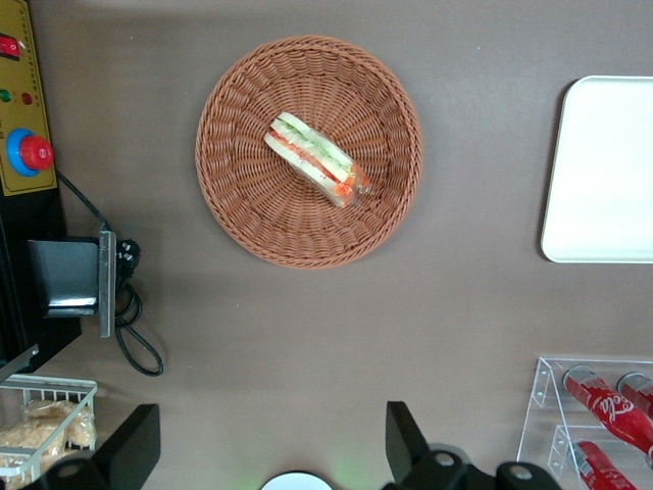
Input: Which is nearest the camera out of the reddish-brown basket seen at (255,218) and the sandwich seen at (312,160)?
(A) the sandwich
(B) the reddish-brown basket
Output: A
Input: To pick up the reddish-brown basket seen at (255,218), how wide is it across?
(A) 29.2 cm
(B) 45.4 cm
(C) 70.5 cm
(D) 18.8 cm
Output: A
